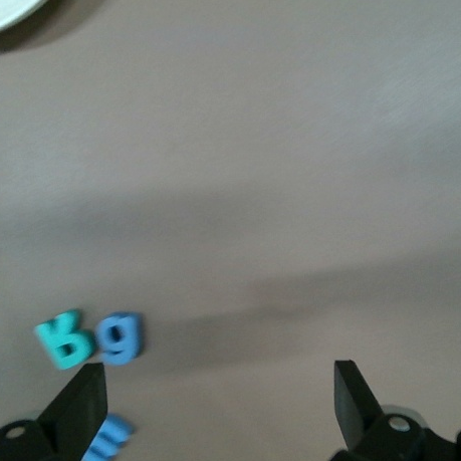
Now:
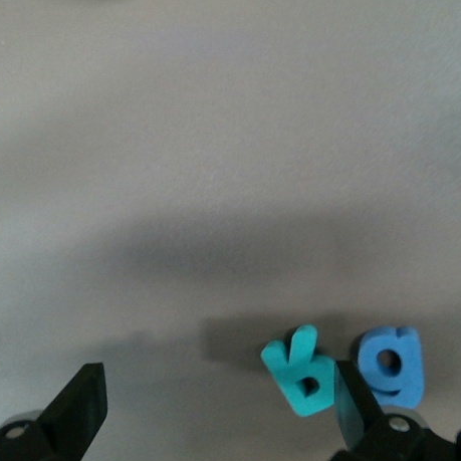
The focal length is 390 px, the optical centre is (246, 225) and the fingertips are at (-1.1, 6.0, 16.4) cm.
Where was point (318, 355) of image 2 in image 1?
[78, 329]
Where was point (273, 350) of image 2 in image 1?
[45, 325]
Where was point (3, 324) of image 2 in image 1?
out of view
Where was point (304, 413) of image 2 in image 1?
[63, 366]
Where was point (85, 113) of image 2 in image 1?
out of view
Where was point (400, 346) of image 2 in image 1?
[122, 323]
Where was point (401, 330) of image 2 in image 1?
[125, 314]
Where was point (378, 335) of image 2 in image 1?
[110, 317]
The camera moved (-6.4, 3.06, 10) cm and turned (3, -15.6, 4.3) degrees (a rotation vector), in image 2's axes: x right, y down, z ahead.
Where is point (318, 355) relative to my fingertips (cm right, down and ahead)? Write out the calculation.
Same point in image 1: (78, 329)
Lens distortion: small
Corrected for the turn = (78, 329) rotated by (-3, 15.6, -4.3) degrees = (200, 351)
Disparity in x = 200 - 318 = -118 px
Pixels from centre = 200 - 246 = -46 px
Depth = (focal length * move right - pixels from centre * move ahead) / disparity = (390 * (-6.4) - (-46) * 10) / (-118) = (-2496 - (-460)) / (-118) = -2036 / (-118) = 17.3 cm
Right of the camera = (x - centre x) * depth / focal length = (318 - 246) * 17.3 / 390 = 3.2 cm
Down from the camera = (y - centre y) * depth / focal length = (355 - 225) * 17.3 / 390 = 5.8 cm
From the fingertips = (right, down, depth) - fingertips = (3.2, 5.8, 17.3) - (-1.1, 6.0, 16.4) = (4.3, -0.2, 0.9) cm
Between the fingers? maybe
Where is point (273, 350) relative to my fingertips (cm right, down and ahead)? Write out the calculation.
Same point in image 1: (45, 325)
Lens distortion: small
Corrected for the turn = (45, 325) rotated by (-3, 15.6, -4.3) degrees = (171, 347)
Disparity in x = 171 - 273 = -102 px
Pixels from centre = 171 - 246 = -75 px
Depth = (focal length * move right - pixels from centre * move ahead) / disparity = (390 * (-6.4) - (-75) * 10) / (-102) = (-2496 - (-750)) / (-102) = -1746 / (-102) = 17.1 cm
Right of the camera = (x - centre x) * depth / focal length = (273 - 246) * 17.1 / 390 = 1.2 cm
Down from the camera = (y - centre y) * depth / focal length = (350 - 225) * 17.1 / 390 = 5.5 cm
From the fingertips = (right, down, depth) - fingertips = (1.2, 5.5, 17.1) - (-1.1, 6.0, 16.4) = (2.3, -0.5, 0.7) cm
Between the fingers? maybe
